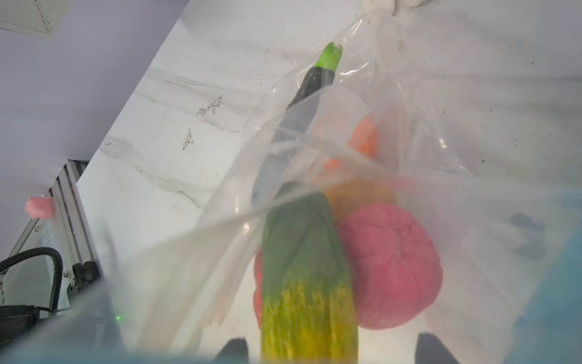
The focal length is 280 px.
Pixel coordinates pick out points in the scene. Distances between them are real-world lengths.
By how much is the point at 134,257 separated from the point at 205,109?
8.53 inches

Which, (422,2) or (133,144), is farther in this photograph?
(133,144)

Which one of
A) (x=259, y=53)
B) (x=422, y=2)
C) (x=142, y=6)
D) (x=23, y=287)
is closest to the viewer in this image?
(x=422, y=2)

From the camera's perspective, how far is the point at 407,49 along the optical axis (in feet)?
0.827

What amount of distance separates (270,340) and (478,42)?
260 mm

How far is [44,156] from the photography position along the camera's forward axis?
22.45 inches

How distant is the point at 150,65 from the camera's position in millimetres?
498

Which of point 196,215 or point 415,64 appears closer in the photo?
point 415,64

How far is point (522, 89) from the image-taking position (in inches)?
7.66

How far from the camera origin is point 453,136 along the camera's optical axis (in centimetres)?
21.7

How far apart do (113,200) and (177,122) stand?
16.8 cm

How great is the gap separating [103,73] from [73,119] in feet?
0.325

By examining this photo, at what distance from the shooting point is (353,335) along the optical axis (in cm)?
14.5

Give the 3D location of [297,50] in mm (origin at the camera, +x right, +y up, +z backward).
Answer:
(10, 140, -327)

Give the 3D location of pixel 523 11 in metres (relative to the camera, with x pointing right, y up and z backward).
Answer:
(0.184, 0.127, -0.203)

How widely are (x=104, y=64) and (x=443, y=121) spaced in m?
0.529

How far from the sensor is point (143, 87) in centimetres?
49.8

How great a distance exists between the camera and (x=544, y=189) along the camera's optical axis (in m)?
0.178

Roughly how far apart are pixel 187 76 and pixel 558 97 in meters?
0.431

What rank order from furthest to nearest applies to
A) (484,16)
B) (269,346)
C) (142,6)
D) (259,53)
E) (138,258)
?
(142,6) → (138,258) → (259,53) → (484,16) → (269,346)

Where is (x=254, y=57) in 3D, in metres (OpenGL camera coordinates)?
(-0.042, 0.144, -0.365)

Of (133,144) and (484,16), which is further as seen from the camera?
(133,144)

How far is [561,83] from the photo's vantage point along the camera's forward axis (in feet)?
0.595
